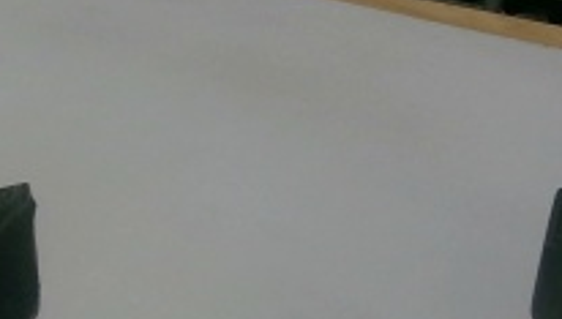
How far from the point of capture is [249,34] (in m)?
0.396

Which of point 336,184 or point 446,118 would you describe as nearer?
point 336,184

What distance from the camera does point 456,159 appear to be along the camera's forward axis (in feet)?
0.937

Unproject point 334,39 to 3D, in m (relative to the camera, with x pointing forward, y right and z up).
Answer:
(0.393, 0.033, 0.077)

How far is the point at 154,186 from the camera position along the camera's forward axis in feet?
0.836

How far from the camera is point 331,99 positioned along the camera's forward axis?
1.077 ft

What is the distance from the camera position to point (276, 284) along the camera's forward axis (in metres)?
0.212

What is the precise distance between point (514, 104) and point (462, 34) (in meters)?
0.095

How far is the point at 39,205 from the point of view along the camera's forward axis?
0.784ft

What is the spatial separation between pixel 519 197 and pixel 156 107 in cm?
18.0

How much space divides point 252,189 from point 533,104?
0.558 feet

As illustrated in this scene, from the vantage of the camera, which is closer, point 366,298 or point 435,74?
point 366,298

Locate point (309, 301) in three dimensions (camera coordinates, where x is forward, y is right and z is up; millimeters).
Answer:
(207, 10, -50)

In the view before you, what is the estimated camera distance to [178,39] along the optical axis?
1.259 feet

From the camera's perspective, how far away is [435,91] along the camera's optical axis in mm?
341

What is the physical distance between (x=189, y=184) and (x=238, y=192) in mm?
22

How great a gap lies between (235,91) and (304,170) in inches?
3.17

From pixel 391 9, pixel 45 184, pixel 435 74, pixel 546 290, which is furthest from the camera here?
pixel 391 9

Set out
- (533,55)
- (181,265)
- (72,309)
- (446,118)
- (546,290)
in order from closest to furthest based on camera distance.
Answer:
(546,290)
(72,309)
(181,265)
(446,118)
(533,55)

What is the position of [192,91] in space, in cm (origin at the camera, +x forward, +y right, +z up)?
(32.7, -5.0, 3.8)

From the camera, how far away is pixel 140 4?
43.6 cm

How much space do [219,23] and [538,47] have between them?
0.207 metres

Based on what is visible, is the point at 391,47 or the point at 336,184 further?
the point at 391,47
